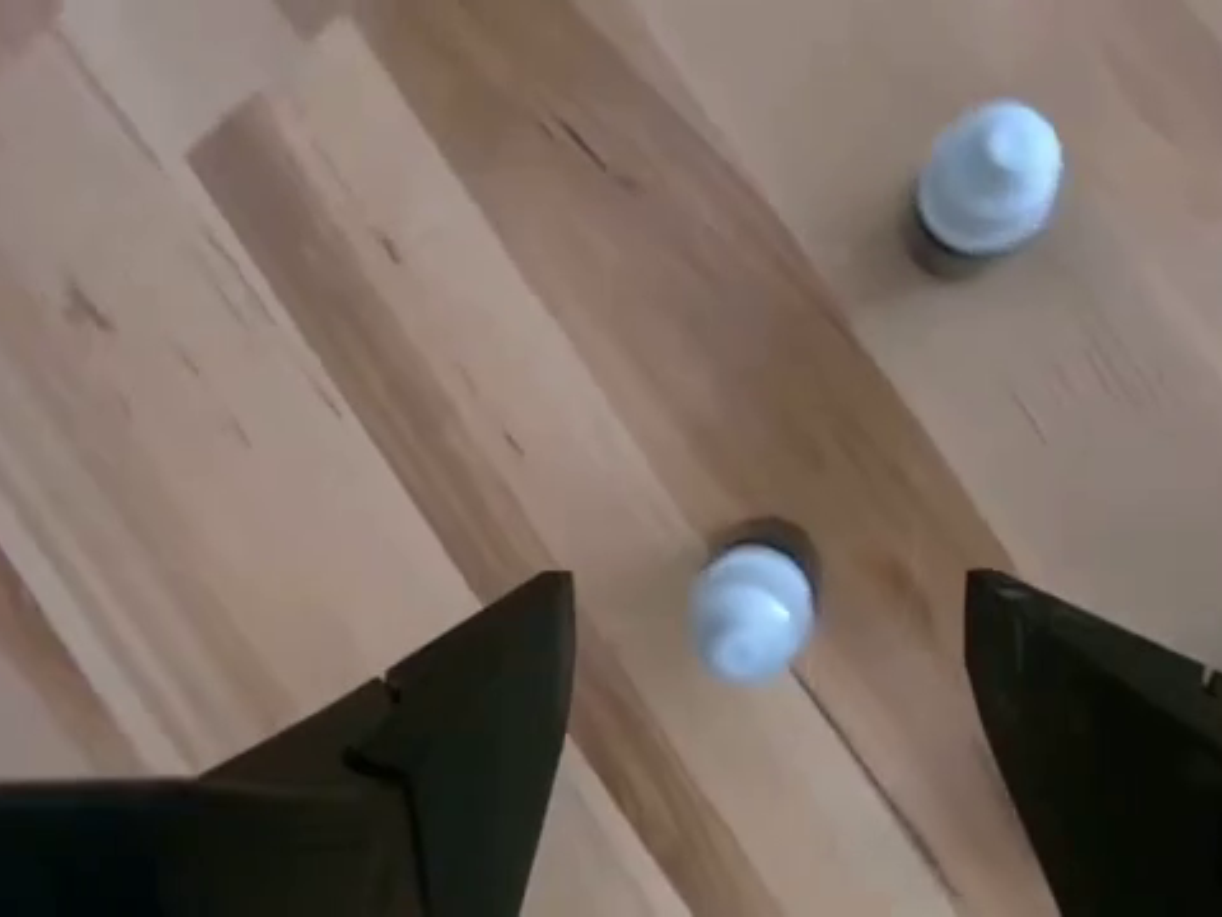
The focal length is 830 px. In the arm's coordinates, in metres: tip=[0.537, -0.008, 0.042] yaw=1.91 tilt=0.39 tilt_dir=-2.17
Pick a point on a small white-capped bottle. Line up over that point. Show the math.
Small white-capped bottle: pixel (989, 179)
Where the gripper would land: (783, 594)
Offset right in the picture ≈ 0.025 m
Offset up in the picture ≈ 0.054 m
Picture right, in the arm's axes = (cos(yaw), sin(yaw)) = (cos(1.91), sin(1.91)) = (-0.333, 0.943)
Picture up, in the arm's axes = (-sin(yaw), cos(yaw)) = (-0.943, -0.333)
Move = offset right × picture right + offset up × picture up = 0.025 × (-0.333, 0.943) + 0.054 × (-0.943, -0.333) = (-0.059, 0.006) m
Goal = tip + move = (0.537, -0.008) + (-0.059, 0.006) = (0.478, -0.002) m
Length of the move = √((-0.059)² + 0.006²) = 0.059 m
Already lined up (within 0.02 m)? 0.059 ≥ 0.02, so no
